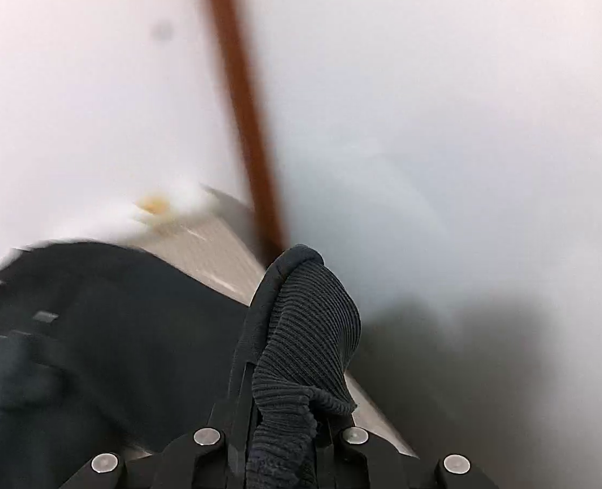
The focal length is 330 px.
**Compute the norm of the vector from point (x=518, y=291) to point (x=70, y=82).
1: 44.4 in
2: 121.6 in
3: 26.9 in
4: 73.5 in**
3

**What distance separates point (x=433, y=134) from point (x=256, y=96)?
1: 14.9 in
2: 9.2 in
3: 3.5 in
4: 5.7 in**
1

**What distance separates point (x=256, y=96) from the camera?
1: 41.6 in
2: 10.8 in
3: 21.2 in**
3

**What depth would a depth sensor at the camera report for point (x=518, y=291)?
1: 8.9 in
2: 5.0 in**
1

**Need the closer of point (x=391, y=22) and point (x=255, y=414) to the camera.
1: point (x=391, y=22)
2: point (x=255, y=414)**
2

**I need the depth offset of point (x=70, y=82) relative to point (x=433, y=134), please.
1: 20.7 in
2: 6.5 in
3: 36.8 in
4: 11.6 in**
2

